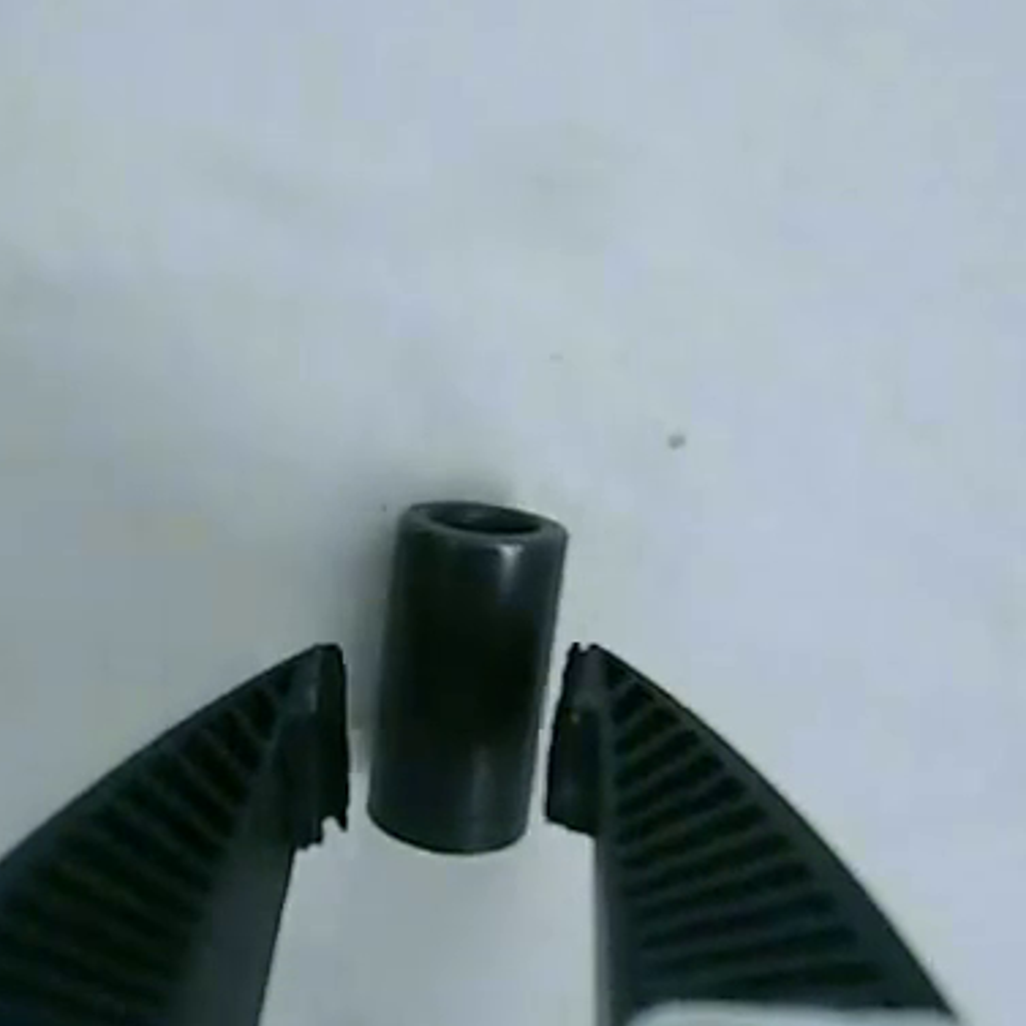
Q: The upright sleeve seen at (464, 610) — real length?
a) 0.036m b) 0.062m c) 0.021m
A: a) 0.036m
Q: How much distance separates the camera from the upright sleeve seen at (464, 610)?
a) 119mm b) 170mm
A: a) 119mm
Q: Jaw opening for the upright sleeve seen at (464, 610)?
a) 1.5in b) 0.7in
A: b) 0.7in
